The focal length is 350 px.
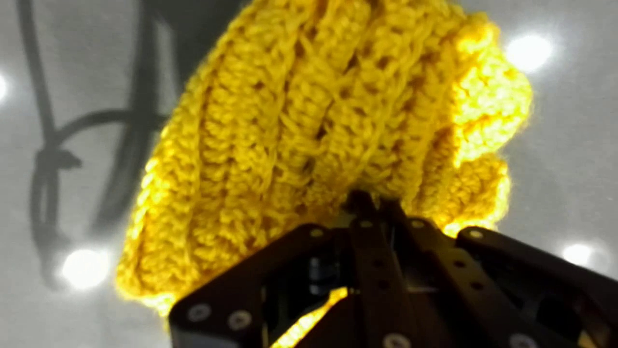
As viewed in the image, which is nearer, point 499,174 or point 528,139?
point 499,174

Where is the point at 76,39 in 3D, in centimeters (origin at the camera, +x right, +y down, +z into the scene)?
(-10.4, -6.0, 15.7)

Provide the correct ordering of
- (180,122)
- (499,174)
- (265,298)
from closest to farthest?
(265,298), (180,122), (499,174)

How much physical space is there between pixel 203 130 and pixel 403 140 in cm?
7.7

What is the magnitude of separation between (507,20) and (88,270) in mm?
241

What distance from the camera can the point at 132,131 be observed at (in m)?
0.17

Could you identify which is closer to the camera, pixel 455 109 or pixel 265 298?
pixel 265 298

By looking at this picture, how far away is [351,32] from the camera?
12.6 cm

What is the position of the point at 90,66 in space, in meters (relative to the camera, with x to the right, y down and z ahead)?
(-0.100, -0.049, 0.160)

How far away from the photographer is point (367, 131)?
132mm

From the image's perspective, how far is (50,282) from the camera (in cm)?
18.5

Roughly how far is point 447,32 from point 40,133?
18.4cm

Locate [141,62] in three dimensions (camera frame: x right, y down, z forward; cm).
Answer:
(-7.7, -5.1, 16.1)

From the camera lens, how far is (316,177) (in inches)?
5.52

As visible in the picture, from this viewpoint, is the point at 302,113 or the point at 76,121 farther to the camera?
the point at 76,121

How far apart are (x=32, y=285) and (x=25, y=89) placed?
0.10 m

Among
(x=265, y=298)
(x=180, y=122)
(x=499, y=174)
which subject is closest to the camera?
(x=265, y=298)

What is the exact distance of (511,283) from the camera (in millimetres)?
110

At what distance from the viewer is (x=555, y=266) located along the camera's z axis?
0.339 feet

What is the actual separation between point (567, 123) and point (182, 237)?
19.0cm

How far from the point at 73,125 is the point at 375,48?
142 millimetres

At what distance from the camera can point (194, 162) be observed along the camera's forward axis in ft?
0.43

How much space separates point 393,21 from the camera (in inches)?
4.90
